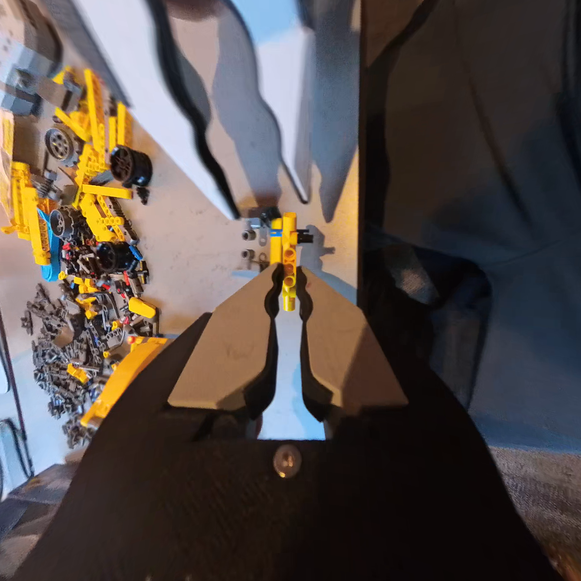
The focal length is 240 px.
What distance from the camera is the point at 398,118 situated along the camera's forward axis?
0.792 feet

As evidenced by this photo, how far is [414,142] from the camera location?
0.782ft

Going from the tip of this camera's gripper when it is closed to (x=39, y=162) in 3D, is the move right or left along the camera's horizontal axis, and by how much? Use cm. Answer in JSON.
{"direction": "left", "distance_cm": 30.5}

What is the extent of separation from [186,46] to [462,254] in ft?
1.020

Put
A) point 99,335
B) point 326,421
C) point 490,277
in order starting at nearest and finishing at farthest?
point 326,421 < point 490,277 < point 99,335

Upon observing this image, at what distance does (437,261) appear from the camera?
1.147 feet

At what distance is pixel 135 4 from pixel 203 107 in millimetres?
54

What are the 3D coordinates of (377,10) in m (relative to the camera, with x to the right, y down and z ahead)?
(0.217, -0.696, 0.605)

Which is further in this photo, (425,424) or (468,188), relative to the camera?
(468,188)

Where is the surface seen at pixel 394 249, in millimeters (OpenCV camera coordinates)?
(212, -83, 495)

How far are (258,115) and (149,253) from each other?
165mm

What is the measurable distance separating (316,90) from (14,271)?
1.608 ft

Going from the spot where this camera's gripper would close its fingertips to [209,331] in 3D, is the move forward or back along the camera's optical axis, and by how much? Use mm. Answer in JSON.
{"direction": "back", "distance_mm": 65}

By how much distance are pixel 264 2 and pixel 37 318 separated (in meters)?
0.478

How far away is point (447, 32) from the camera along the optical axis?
0.214 m

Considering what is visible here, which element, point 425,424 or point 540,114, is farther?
point 540,114

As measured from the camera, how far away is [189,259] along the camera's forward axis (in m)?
0.227

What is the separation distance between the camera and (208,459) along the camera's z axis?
5.0 cm

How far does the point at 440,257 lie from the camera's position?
34.0cm

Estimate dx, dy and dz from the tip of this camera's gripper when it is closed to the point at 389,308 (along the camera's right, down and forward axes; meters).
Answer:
(0.171, 0.046, 0.266)

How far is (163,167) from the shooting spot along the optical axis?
0.728 feet

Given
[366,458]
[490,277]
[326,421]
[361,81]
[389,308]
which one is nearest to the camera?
[366,458]

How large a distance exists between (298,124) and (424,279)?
43.0cm

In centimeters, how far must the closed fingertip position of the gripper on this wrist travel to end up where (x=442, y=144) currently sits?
20.0

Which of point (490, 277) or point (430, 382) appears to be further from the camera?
point (490, 277)

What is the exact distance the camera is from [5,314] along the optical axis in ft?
1.316

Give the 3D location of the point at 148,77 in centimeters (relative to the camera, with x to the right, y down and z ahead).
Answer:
(-5.7, -8.5, 9.7)
